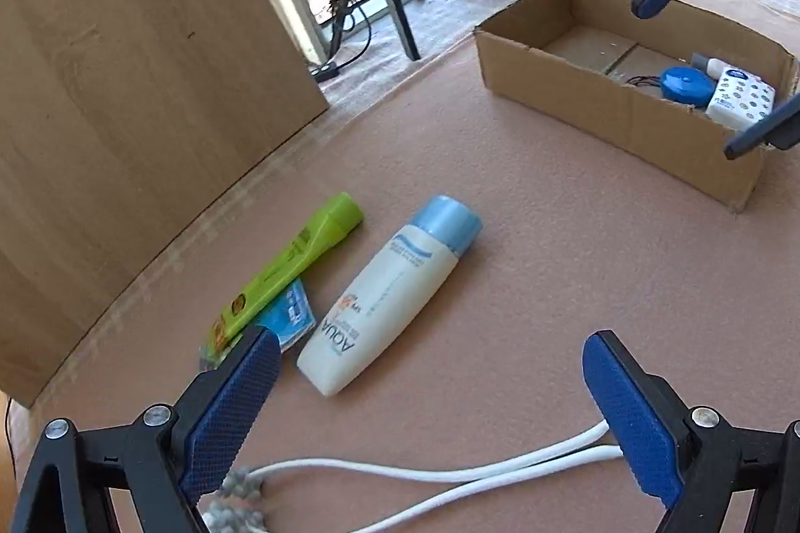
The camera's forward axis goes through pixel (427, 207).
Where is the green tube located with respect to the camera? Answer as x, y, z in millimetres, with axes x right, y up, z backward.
(-69, -6, -285)

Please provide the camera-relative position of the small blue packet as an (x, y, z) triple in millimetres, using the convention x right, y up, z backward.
(-92, -68, -250)

